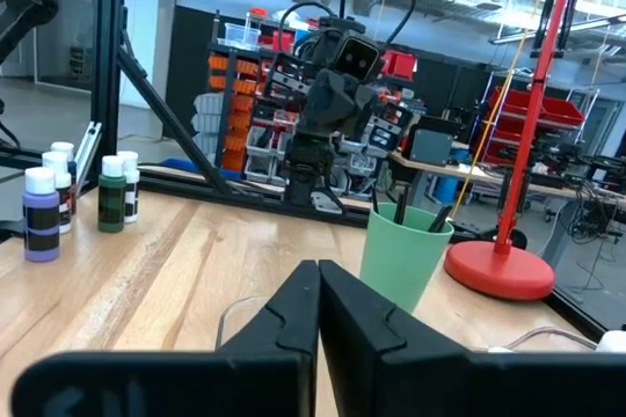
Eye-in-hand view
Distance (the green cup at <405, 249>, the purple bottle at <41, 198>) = 36.7 centimeters
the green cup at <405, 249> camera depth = 36.3 centimeters
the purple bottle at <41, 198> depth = 38.0 centimeters
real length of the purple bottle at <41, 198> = 10.0 centimeters
